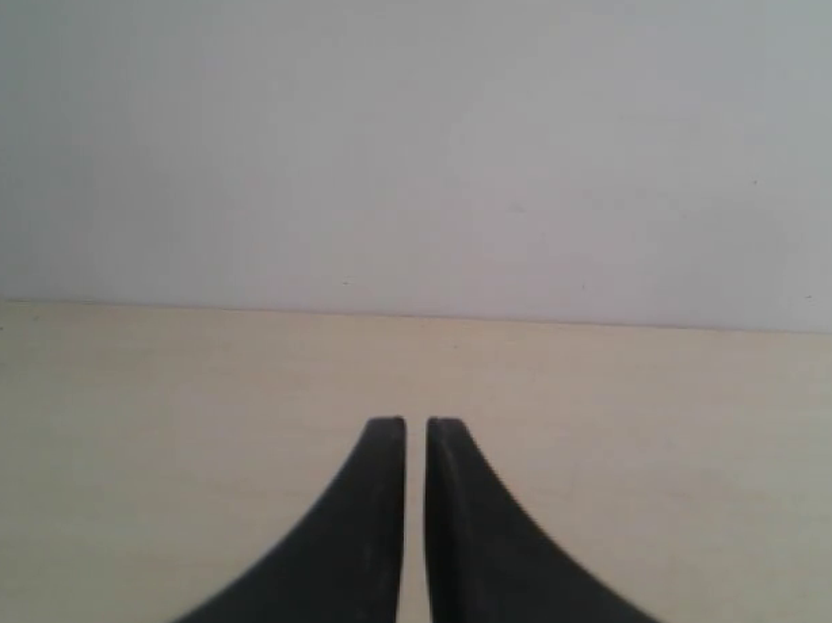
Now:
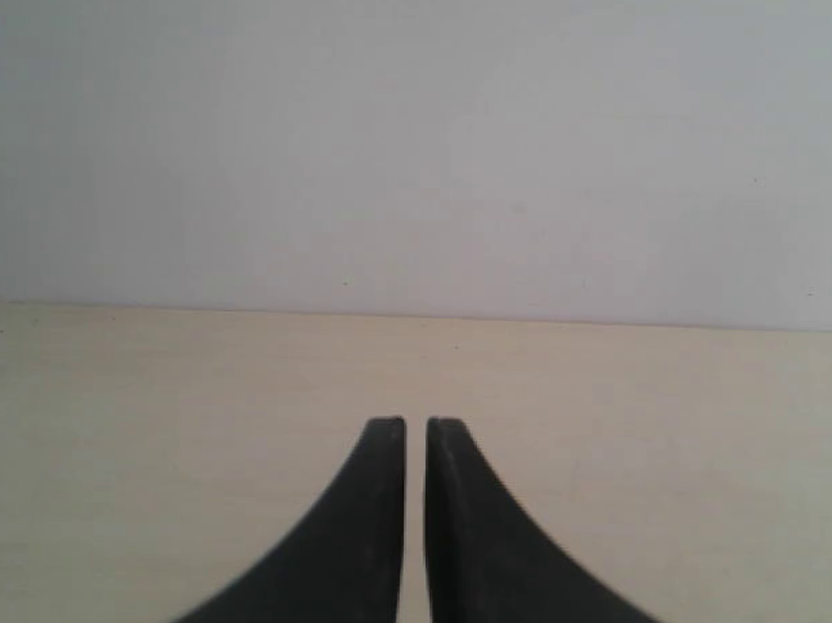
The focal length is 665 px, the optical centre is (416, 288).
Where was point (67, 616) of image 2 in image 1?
[64, 616]
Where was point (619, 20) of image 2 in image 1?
[621, 22]
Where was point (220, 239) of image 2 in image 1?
[219, 237]
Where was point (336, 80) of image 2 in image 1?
[337, 79]
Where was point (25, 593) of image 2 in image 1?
[22, 592]
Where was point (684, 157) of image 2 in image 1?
[685, 159]
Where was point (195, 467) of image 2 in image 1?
[194, 467]
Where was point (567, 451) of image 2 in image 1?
[566, 453]
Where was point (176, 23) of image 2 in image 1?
[177, 21]
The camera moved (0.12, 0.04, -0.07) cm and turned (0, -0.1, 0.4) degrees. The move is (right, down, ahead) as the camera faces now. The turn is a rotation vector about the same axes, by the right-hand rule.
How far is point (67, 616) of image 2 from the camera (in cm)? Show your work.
Same point in image 1: (64, 616)
Lens distortion: small
Corrected for the turn = (64, 616) rotated by (0, 0.1, -0.4) degrees = (68, 618)
Parallax in y = 618 - 616 = 2 px, too small to triangulate
Estimated depth ≈ 35.0 cm
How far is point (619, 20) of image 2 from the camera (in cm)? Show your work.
Same point in image 1: (621, 22)
Lens distortion: small
Corrected for the turn = (621, 22) rotated by (0, 0.1, -0.4) degrees = (620, 20)
Parallax in x = 620 - 619 = 1 px, too small to triangulate
Estimated depth ≈ 59.8 cm
